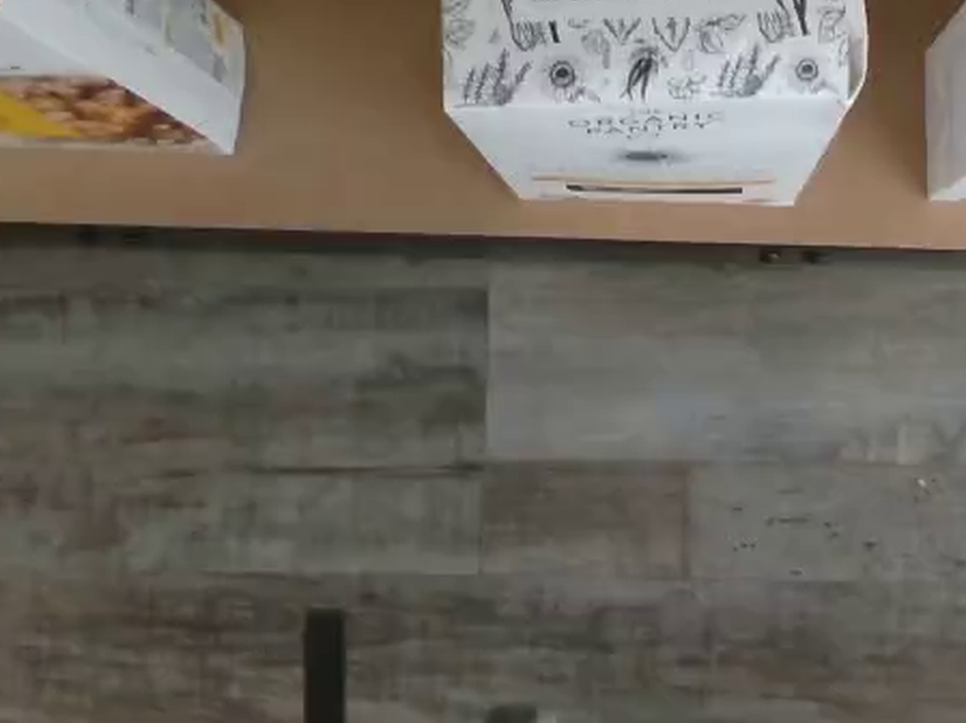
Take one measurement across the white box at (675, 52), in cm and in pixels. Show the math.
Physical size ≈ 12.4 cm
Edges: (442, 52), (868, 52)
Size in the image = 868 - 442 = 426 px
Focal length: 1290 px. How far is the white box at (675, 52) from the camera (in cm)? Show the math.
Depth = focal length * physical size / size in the image = 1290 * 12.4 / 426 = 37.5 cm
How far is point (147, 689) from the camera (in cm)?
60.7
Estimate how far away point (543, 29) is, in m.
0.377
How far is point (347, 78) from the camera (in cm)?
56.7
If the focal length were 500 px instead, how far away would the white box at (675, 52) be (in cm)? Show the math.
Depth = focal length * physical size / size in the image = 500 * 12.4 / 426 = 14.6 cm
